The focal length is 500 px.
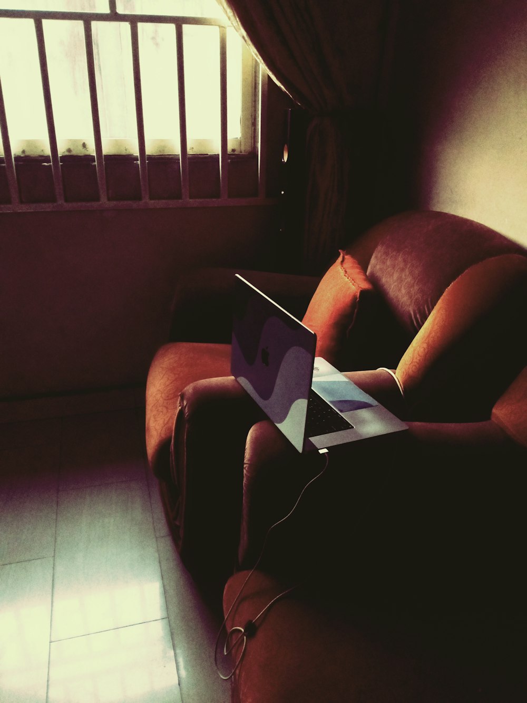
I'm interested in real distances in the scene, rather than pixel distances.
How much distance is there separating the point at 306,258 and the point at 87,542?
4.28 feet

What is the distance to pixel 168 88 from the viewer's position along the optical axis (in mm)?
1987

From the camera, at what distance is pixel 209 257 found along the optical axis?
2.20m

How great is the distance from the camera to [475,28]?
154 cm

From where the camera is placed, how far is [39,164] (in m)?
1.93

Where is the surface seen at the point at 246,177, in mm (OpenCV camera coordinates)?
(-74, -751, 2145)

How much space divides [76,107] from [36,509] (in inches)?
59.0

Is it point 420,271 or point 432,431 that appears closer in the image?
point 432,431

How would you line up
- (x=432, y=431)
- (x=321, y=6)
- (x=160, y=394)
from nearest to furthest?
(x=432, y=431)
(x=160, y=394)
(x=321, y=6)

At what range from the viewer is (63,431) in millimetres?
2057

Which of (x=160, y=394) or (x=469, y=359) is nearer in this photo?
(x=469, y=359)

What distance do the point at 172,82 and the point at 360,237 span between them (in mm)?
977

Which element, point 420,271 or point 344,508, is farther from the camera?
point 420,271

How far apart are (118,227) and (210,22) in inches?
33.2

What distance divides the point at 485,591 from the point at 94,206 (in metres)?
1.84

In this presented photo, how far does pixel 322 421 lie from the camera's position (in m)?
1.00

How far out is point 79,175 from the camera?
1974 millimetres

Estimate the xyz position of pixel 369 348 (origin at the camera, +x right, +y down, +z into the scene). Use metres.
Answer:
(0.30, -0.01, 1.39)

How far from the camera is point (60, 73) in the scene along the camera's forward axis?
1.88 metres

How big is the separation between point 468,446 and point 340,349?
48 centimetres

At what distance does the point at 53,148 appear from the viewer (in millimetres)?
1898

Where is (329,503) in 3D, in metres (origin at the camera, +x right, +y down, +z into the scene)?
(0.12, 0.28, 0.93)

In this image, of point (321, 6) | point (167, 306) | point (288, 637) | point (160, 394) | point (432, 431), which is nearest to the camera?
point (288, 637)
